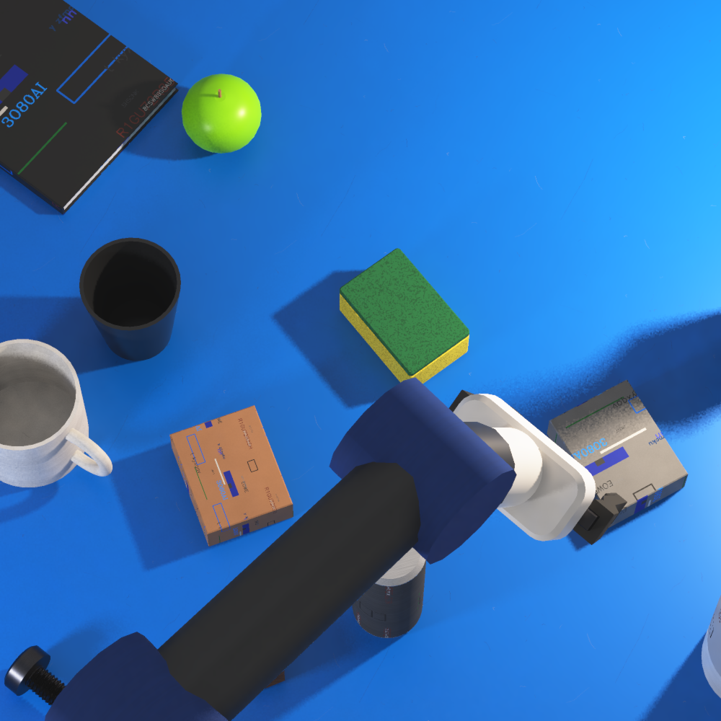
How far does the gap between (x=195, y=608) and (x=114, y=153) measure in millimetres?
388

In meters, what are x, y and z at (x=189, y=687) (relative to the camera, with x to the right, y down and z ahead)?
(-0.089, 0.171, 1.534)

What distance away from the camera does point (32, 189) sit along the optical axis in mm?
2341

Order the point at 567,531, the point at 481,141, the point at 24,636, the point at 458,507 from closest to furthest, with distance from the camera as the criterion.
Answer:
the point at 458,507, the point at 567,531, the point at 24,636, the point at 481,141

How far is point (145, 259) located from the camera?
225.2 cm

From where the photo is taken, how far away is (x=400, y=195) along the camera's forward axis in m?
2.345

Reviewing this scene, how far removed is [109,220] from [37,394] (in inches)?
6.29

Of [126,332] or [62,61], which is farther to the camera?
[62,61]

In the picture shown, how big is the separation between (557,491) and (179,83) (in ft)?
2.438

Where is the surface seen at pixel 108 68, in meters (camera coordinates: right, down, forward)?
(-0.204, -0.237, 2.374)

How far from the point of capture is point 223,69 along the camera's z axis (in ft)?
7.834

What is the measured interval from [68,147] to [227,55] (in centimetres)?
15.4

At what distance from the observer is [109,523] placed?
7.343ft

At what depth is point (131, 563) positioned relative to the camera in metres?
2.226

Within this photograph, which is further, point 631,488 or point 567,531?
point 631,488

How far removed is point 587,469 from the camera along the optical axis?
2.225m

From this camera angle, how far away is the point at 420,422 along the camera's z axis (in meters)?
1.634
